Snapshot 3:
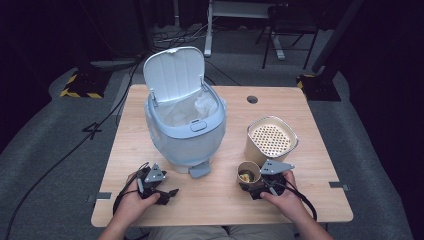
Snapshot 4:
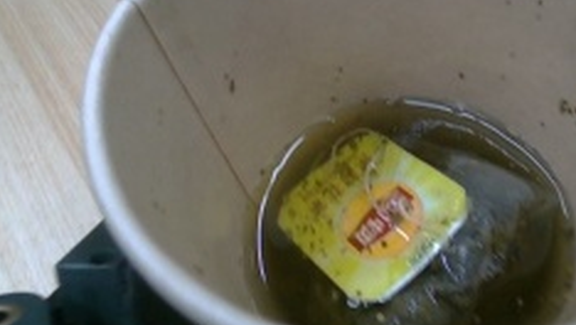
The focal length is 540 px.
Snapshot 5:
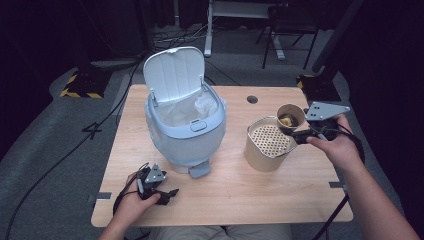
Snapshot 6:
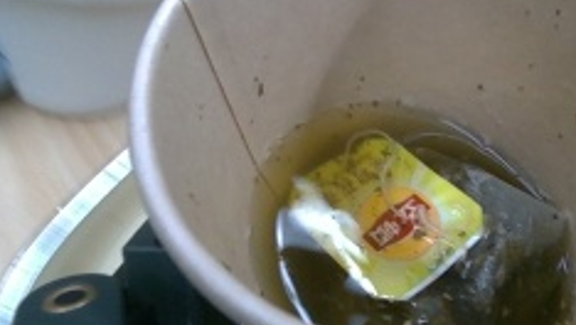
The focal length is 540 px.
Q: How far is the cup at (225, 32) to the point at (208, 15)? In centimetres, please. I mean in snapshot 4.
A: About 0.4 centimeters.
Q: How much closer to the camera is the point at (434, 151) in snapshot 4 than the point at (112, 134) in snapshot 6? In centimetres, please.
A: 24.9 centimeters.
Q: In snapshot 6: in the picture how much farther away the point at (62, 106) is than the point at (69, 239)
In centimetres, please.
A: About 15.9 centimeters.
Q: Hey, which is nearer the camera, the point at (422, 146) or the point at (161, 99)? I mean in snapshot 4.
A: The point at (161, 99).
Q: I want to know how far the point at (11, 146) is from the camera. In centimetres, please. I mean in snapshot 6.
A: About 32.3 centimeters.
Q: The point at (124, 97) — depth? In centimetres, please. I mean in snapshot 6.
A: About 33.9 centimeters.
